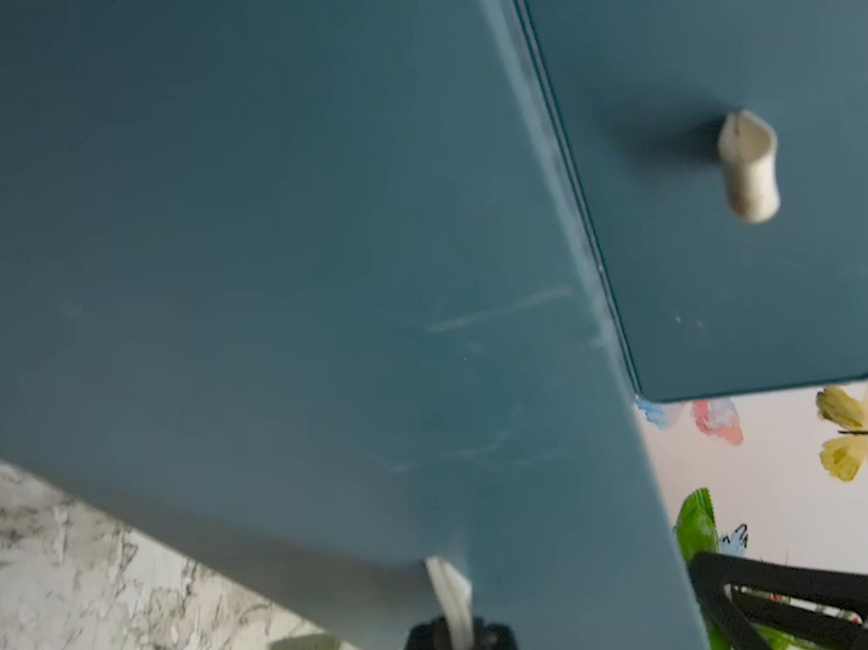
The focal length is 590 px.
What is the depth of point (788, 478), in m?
0.576
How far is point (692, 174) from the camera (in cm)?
13.4
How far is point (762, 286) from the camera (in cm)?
15.7
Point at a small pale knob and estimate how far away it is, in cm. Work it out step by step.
Location: (746, 134)
Endpoints: (745, 110), (751, 224)
Apparent size = √((751 − 745)² + (224 − 110)²) = 114 px
Actual size ≈ 2.1 cm
Distance from the camera = focal length × actual size / apparent size = 590 × 2.1 / 114 = 10.9 cm
